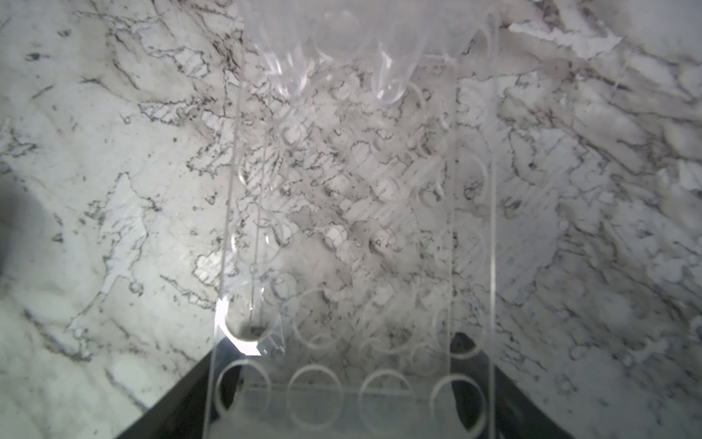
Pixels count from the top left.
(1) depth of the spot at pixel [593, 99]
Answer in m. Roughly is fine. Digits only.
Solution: 0.11
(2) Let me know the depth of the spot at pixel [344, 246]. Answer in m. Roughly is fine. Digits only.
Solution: 0.10
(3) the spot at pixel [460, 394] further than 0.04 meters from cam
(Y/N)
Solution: Y
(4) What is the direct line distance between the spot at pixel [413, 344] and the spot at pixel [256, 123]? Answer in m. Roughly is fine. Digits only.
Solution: 0.11
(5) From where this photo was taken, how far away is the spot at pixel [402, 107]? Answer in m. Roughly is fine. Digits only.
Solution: 0.10
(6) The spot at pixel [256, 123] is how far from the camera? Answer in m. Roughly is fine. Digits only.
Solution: 0.10
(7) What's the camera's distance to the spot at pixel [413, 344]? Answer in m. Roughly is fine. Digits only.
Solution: 0.10
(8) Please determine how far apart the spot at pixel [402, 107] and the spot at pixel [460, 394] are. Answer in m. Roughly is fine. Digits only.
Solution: 0.10
